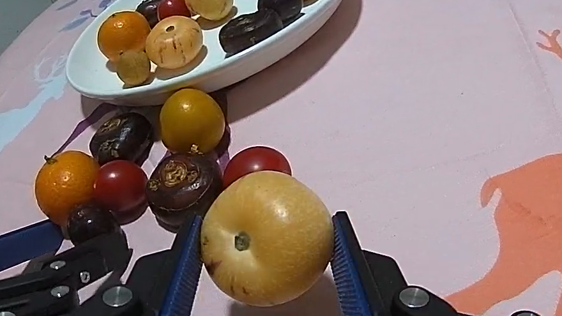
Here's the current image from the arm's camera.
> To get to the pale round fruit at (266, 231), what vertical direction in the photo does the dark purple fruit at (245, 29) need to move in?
down
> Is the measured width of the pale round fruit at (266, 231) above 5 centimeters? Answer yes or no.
no
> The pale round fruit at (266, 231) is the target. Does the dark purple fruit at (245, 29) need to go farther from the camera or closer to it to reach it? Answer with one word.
closer
